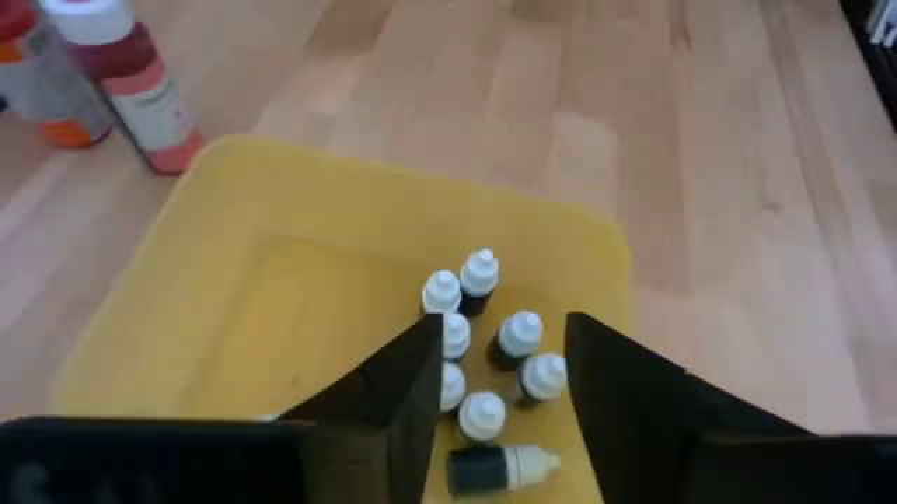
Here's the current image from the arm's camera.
What left-right and up-down translation of the end effector aligns it with the yellow translucent tray at (282, 161), leaving depth alone?
A. 0.09 meters to the right, 0.02 meters up B. 0.09 meters to the right, 0.02 meters down C. 0.09 meters to the left, 0.02 meters up D. 0.09 meters to the left, 0.02 meters down
=> C
Compute the distance along the gripper's forward axis from the finger tips to the yellow translucent tray at (282, 161).
A. 0.12 meters B. 0.06 meters
=> A
